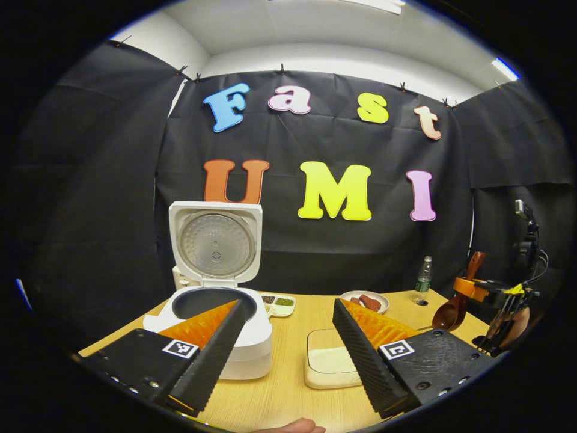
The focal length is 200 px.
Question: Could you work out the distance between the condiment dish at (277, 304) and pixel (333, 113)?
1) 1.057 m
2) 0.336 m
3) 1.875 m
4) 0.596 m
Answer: 1)

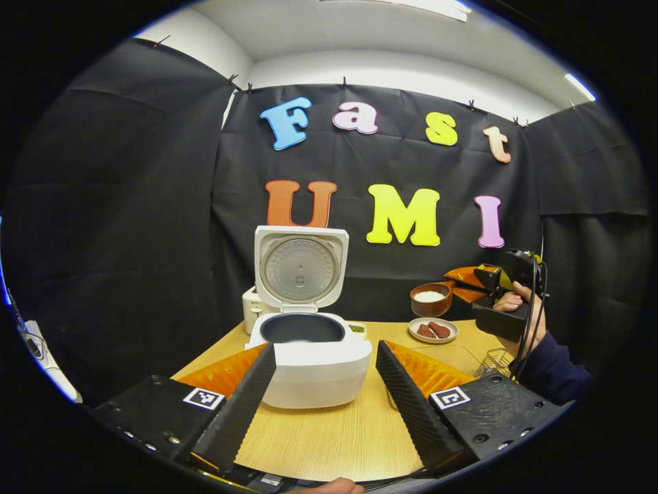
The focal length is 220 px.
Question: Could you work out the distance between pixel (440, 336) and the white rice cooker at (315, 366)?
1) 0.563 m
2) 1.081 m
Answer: 1)

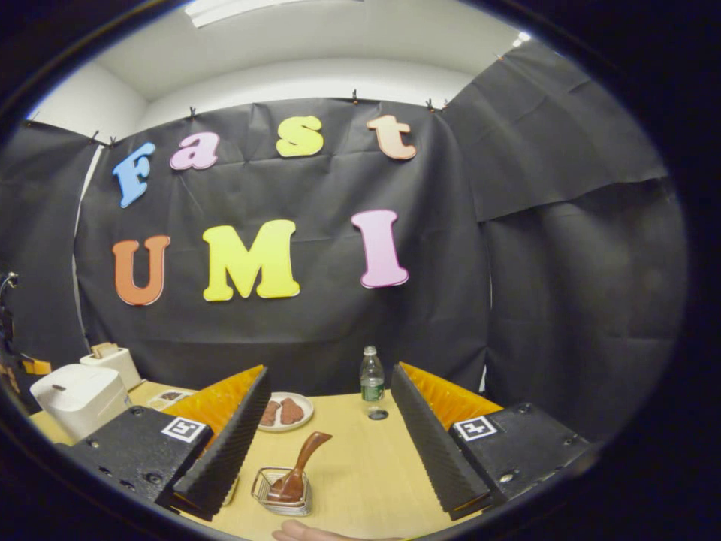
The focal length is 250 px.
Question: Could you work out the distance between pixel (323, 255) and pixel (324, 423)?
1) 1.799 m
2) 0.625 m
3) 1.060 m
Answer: 2)

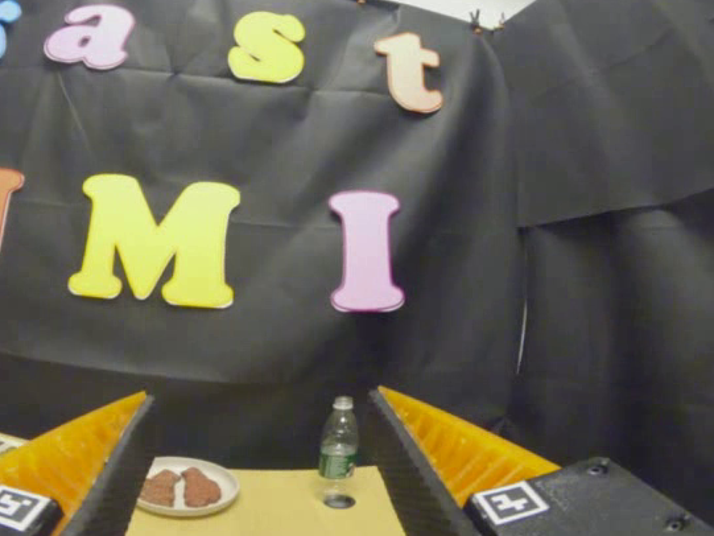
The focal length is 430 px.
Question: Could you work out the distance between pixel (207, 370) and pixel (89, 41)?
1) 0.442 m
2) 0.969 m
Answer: 2)

